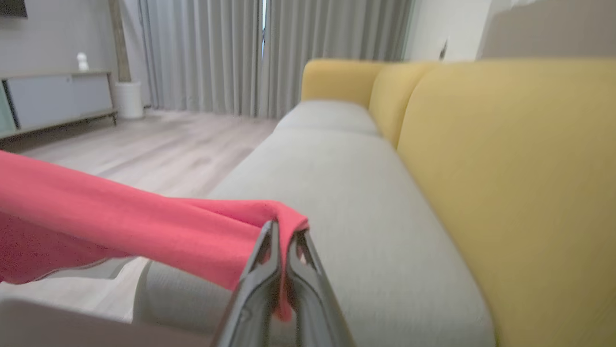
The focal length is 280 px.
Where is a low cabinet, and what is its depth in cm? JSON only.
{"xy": [16, 102], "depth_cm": 176.5}
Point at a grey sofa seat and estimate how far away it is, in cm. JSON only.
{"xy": [349, 206], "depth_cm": 60.1}
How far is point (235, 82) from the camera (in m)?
3.372
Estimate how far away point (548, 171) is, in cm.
37.9
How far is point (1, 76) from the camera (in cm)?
166.3
